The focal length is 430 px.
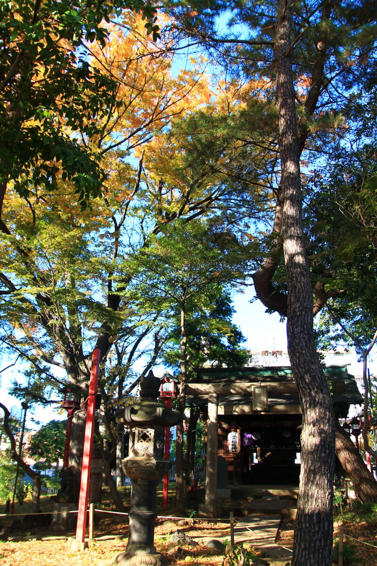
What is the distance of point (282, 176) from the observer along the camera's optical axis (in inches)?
305

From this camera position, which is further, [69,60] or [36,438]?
[36,438]

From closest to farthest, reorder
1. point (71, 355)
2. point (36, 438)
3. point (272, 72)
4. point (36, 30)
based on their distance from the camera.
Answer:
point (36, 30), point (272, 72), point (71, 355), point (36, 438)

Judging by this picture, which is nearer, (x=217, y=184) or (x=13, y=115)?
(x=13, y=115)

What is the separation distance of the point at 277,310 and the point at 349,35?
6762 mm

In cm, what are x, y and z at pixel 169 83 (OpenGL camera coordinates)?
(-65, 682, -1468)

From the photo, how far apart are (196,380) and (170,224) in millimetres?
7349

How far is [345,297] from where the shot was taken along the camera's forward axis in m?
11.9

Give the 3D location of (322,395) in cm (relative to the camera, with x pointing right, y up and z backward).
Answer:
(189, -158, -604)

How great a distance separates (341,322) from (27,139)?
10831 mm

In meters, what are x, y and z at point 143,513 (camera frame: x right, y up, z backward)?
(-0.73, -3.77, -7.01)

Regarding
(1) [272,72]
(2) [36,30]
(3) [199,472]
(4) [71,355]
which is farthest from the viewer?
(3) [199,472]

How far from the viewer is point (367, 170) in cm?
1038

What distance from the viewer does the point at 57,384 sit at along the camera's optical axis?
13.5m

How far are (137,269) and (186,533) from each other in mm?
6663

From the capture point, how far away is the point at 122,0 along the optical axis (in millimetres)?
5879

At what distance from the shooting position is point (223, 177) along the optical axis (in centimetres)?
1230

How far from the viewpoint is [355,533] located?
341 inches

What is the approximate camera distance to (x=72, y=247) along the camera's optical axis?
11.7 metres

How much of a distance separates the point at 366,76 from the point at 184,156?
492cm

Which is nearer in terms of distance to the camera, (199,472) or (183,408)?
(183,408)

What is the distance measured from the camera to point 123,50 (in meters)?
13.7

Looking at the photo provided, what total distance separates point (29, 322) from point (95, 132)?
8839mm
